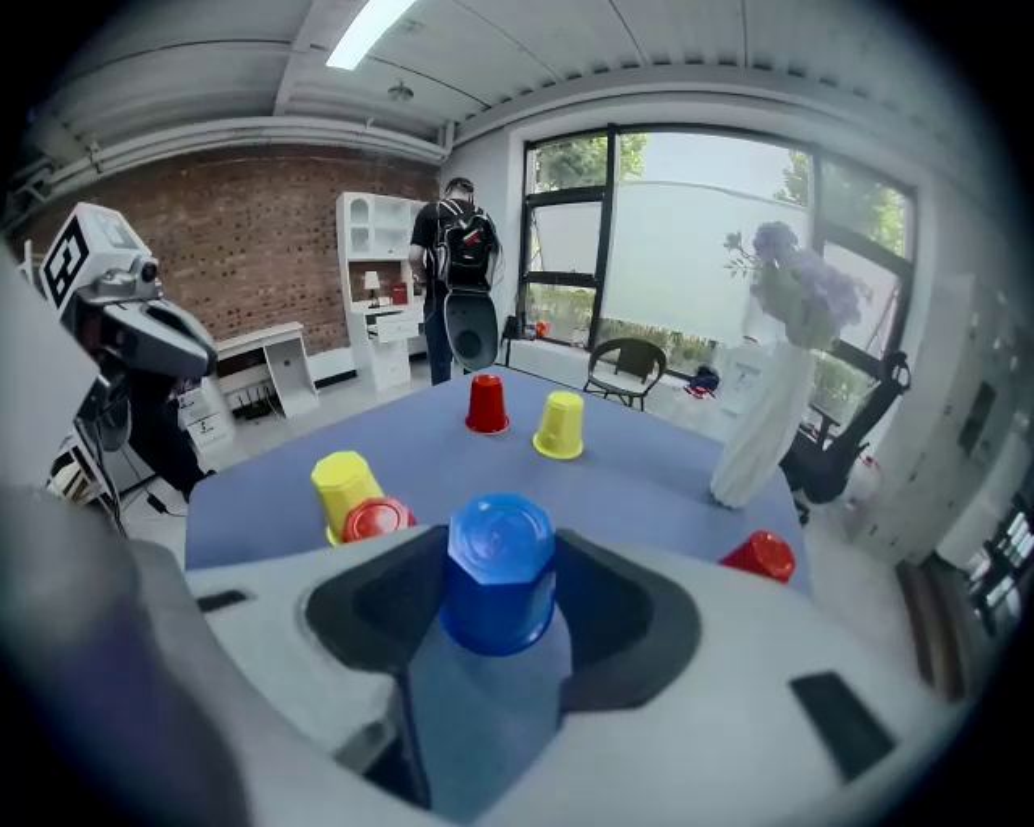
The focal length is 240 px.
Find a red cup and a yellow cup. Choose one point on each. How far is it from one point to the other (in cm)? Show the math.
Red cup: at (487, 417), depth ≈ 37.3 cm
Yellow cup: at (558, 438), depth ≈ 32.4 cm
Difference across the image ≈ 10.3 cm
Depth difference = 37.3 - 32.4 = 4.9 cm
Total distance = √(difference across the image² + depth difference²) = √(10.3² + 4.9²) = 11.4 cm
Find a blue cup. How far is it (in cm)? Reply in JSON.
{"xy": [501, 569], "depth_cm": 8.6}
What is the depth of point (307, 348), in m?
2.070
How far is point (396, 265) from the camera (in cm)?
240.0
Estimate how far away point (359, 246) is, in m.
1.872
